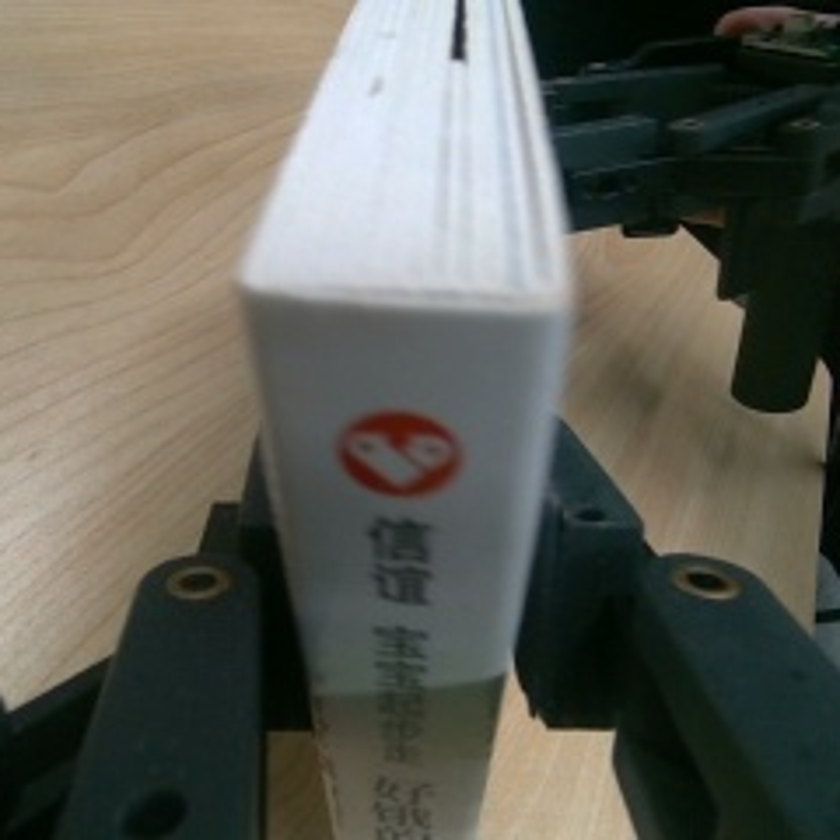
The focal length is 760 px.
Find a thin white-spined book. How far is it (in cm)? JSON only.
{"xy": [404, 267], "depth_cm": 4.9}
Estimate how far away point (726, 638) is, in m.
0.063
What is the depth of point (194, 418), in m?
0.173
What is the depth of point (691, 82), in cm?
21.2
